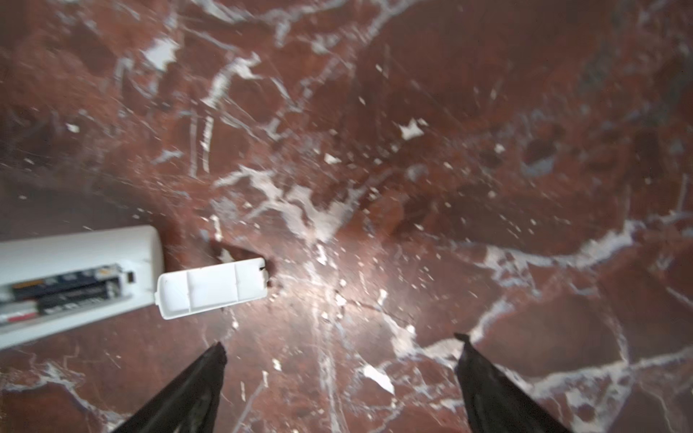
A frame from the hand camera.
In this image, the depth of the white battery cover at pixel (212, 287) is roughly 149 millimeters.
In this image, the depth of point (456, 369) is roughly 167 millimeters.
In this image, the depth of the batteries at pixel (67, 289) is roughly 122 millimeters.
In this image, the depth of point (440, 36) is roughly 135 millimeters.
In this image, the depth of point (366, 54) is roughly 139 millimeters.
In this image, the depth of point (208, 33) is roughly 144 millimeters.
